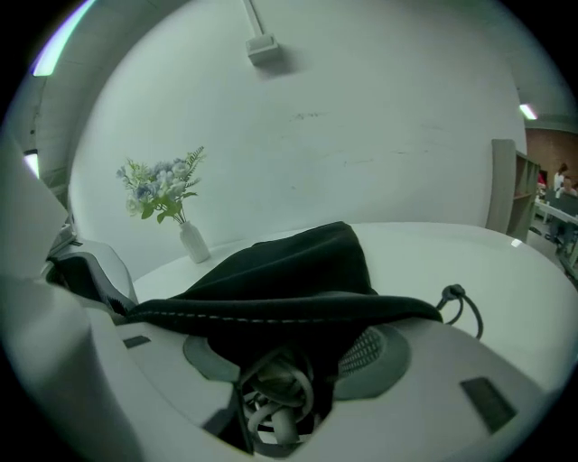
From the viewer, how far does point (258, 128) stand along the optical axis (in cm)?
33.5

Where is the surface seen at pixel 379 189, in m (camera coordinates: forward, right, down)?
(0.371, 0.274, -0.131)

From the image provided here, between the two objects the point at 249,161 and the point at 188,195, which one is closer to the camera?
the point at 188,195

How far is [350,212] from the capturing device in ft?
1.334

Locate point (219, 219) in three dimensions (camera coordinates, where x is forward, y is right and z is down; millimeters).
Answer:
(453, -256, -44)

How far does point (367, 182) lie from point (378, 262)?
0.874ft

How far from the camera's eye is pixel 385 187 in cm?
36.6

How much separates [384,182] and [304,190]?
0.822ft

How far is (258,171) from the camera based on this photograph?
0.384 m

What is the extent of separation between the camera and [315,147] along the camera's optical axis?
1.134ft

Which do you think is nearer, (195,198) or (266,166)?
(266,166)

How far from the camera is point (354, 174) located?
363 millimetres

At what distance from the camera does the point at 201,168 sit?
15.22 inches

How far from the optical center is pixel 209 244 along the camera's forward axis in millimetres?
491

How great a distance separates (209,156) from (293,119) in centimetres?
28.5

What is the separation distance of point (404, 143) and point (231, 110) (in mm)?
538

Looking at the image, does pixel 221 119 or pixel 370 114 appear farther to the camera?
pixel 221 119
